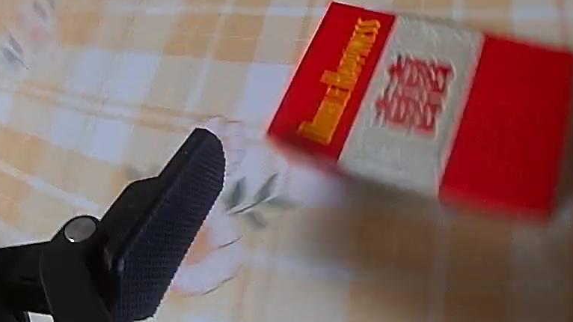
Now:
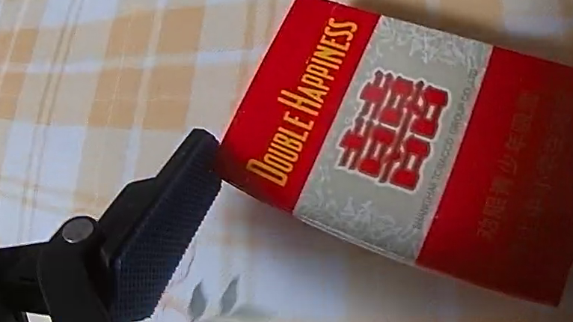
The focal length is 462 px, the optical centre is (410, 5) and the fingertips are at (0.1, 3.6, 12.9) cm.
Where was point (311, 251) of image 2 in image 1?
[339, 177]
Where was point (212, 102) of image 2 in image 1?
[279, 42]
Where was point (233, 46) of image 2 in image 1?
[300, 4]
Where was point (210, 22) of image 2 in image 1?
out of view
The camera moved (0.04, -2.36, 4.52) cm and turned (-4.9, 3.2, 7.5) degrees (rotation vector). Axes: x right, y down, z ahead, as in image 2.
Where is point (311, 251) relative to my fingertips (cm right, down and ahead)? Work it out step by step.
Same point in image 1: (339, 177)
Lens distortion: too large to triangulate
Depth by eye ≈ 11.0 cm
Right of the camera ≈ -2.7 cm
Down from the camera ≈ 6.6 cm
From the fingertips = (right, down, depth) − fingertips = (-2.7, 6.6, 11.0) − (0.1, 3.6, 12.9) = (-2.8, 3.0, -1.9) cm
Would closing now pinch that exact spot? no
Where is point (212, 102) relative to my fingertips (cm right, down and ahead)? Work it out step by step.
Same point in image 1: (279, 42)
Lens distortion: noticeable, but triangulation still works here
With the camera's turn undone = (279, 42) rotated by (4.9, -3.2, -7.5) degrees = (255, 21)
Shift in y = 21 − 102 = -81 px
Pixels from centre = 21 − 5 = 16 px
Depth = (focal length × move down − pixels from centre × move ahead) / shift = (462 × (-2.36) − 16 × 4.52) / (-81) = (-1090.32 − 72.32) / (-81) = -1162.64 / (-81) = 14.4 cm
Right of the camera ≈ -6.7 cm
Down from the camera ≈ 3.2 cm
From the fingertips = (right, down, depth) − fingertips = (-6.7, 3.2, 14.4) − (0.1, 3.6, 12.9) = (-6.8, -0.4, 1.5) cm
Would closing now pinch that exact spot? no
